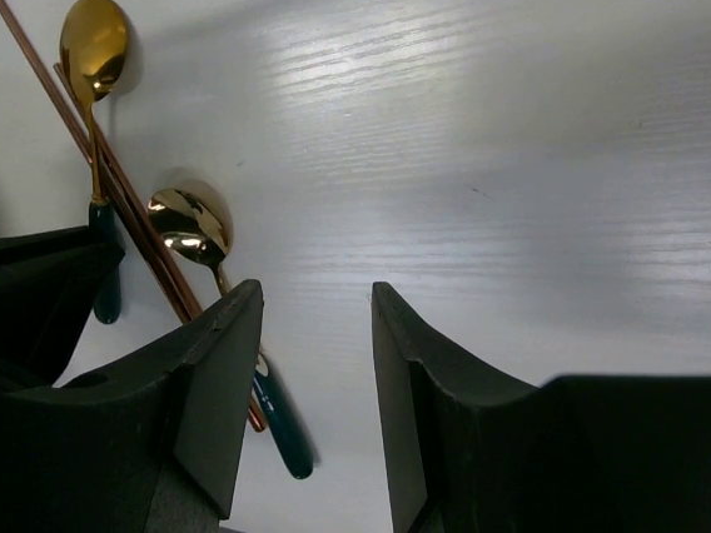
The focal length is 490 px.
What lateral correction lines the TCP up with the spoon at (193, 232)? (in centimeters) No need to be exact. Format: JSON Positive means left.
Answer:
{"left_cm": 6}
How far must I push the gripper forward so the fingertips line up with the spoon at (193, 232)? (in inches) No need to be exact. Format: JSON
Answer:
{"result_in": 3}
